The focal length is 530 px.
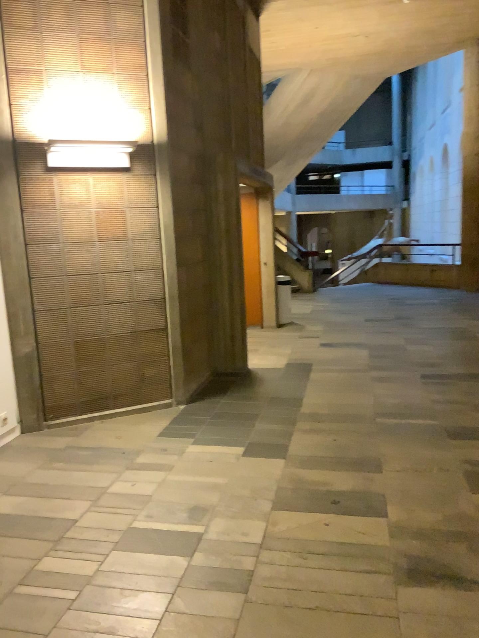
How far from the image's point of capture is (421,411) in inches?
165

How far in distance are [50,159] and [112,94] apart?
737mm

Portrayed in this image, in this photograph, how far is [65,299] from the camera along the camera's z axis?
415cm

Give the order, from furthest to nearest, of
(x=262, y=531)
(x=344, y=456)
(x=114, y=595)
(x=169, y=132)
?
(x=169, y=132), (x=344, y=456), (x=262, y=531), (x=114, y=595)

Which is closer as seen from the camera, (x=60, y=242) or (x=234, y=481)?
(x=234, y=481)

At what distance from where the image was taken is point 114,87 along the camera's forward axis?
409cm

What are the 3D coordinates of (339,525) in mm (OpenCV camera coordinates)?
(503, 1067, 2650)

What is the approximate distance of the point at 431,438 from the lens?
3.67m

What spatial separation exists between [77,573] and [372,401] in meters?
2.80

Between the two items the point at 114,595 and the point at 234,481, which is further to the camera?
the point at 234,481

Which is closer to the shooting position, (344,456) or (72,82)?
(344,456)

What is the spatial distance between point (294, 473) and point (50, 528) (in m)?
1.41

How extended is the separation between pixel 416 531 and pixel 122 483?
1684mm

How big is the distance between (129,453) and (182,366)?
1.24m

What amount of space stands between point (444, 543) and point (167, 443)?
6.43ft

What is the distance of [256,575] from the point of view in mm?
2311

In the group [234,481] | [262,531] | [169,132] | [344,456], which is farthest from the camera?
[169,132]

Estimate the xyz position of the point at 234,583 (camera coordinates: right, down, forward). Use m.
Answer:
(-0.02, 1.16, 2.26)

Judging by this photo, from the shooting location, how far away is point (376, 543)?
2490 millimetres

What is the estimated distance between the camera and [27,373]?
4.09 metres

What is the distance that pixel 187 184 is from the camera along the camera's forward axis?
4.86 m

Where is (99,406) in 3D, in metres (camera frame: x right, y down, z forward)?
(-1.14, 0.78, 4.39)

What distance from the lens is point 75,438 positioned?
393cm
